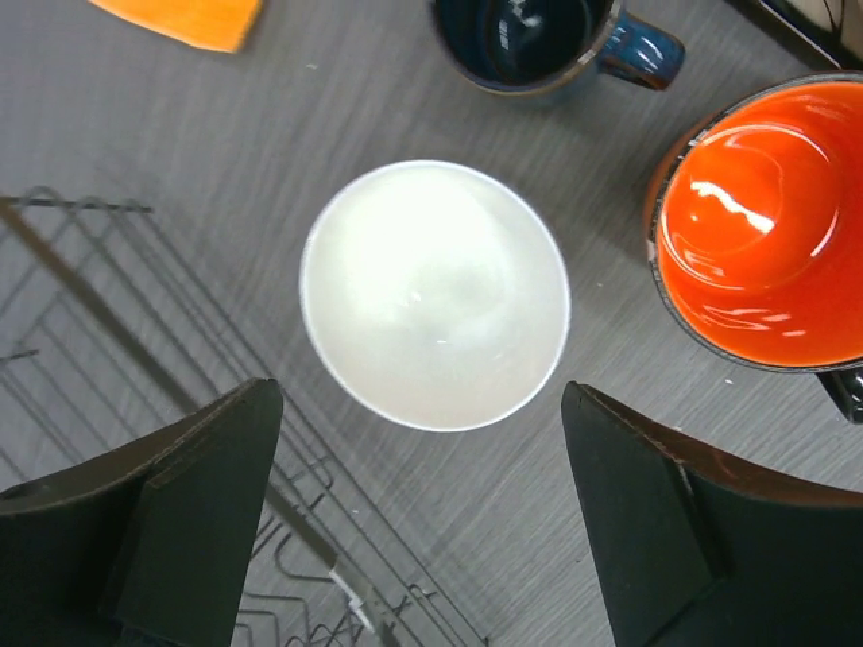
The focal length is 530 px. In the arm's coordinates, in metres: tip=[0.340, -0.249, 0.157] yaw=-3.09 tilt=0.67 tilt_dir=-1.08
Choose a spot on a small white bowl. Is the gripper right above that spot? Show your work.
Small white bowl: at (436, 286)
Going straight down, the gripper lands at: (505, 296)
Offset right in the image ~ -0.037 m
Offset up in the image ~ 0.003 m
Image right, in the arm's axes = (cos(yaw), sin(yaw)) = (cos(-3.09), sin(-3.09)) = (-0.999, -0.052)
Image up, in the arm's axes = (-sin(yaw), cos(yaw)) = (0.052, -0.999)
Move = offset right * image right + offset up * image up = -0.037 * (-0.999, -0.052) + 0.003 * (0.052, -0.999) = (0.037, -0.001) m
Goal = tip + move = (0.340, -0.249) + (0.037, -0.001) = (0.377, -0.250) m
Length of the move = sqrt(0.037**2 + (-0.001)**2) = 0.037 m
Lined up (within 0.02 m)? 0.037 >= 0.02, so no
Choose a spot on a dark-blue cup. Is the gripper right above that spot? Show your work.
Dark-blue cup: at (517, 47)
Going straight down, the gripper lands at: (505, 296)
Offset right in the image ~ 0.001 m
Offset up in the image ~ 0.113 m
Image right, in the arm's axes = (cos(yaw), sin(yaw)) = (cos(-3.09), sin(-3.09)) = (-0.999, -0.052)
Image up, in the arm's axes = (-sin(yaw), cos(yaw)) = (0.052, -0.999)
Move = offset right * image right + offset up * image up = 0.001 * (-0.999, -0.052) + 0.113 * (0.052, -0.999) = (0.005, -0.113) m
Goal = tip + move = (0.340, -0.249) + (0.005, -0.113) = (0.345, -0.362) m
Length of the move = sqrt(0.005**2 + (-0.113)**2) = 0.113 m
Lined up (within 0.02 m)? 0.113 >= 0.02, so no
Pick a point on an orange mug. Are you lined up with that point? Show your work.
Orange mug: at (753, 205)
Going straight down, the gripper lands at: (505, 296)
Offset right in the image ~ 0.105 m
Offset up in the image ~ 0.047 m
Image right, in the arm's axes = (cos(yaw), sin(yaw)) = (cos(-3.09), sin(-3.09)) = (-0.999, -0.052)
Image up, in the arm's axes = (-sin(yaw), cos(yaw)) = (0.052, -0.999)
Move = offset right * image right + offset up * image up = 0.105 * (-0.999, -0.052) + 0.047 * (0.052, -0.999) = (-0.102, -0.052) m
Goal = tip + move = (0.340, -0.249) + (-0.102, -0.052) = (0.238, -0.301) m
Length of the move = sqrt((-0.102)**2 + (-0.052)**2) = 0.114 m
Lined up (within 0.02 m)? 0.114 >= 0.02, so no
